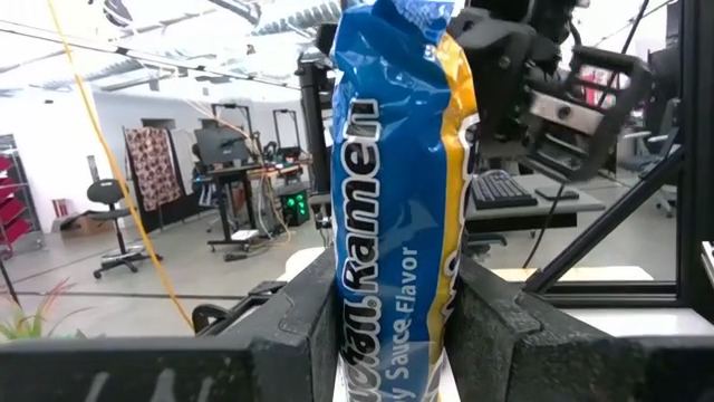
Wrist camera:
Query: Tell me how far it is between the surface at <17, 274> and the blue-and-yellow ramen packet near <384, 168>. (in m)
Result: 5.963 m.
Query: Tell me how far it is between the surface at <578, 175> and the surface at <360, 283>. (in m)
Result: 0.143 m.
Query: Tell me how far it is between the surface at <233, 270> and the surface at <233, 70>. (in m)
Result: 3.225 m.
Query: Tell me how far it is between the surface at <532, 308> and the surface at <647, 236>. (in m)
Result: 3.864 m.
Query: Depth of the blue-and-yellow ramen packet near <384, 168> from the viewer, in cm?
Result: 6.6 cm.
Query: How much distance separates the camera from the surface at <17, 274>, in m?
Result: 4.294 m.
